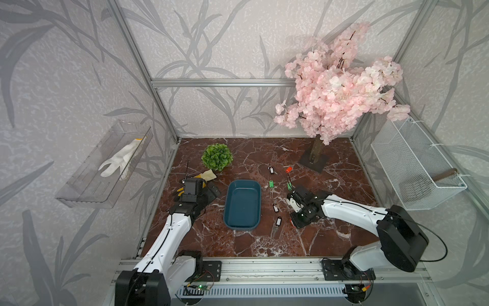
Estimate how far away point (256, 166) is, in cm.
108.5
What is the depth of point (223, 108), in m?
1.11
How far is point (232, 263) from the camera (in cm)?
78.2
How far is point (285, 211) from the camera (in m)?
0.92
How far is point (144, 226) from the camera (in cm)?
91.7
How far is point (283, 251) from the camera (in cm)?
80.0
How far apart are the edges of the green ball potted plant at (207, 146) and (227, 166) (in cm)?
15.1
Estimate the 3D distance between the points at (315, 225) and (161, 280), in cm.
67.4
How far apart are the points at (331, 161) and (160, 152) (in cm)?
101.4
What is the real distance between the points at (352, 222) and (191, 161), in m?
0.89
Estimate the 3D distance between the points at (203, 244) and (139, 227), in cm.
34.2
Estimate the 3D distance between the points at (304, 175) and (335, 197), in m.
0.45
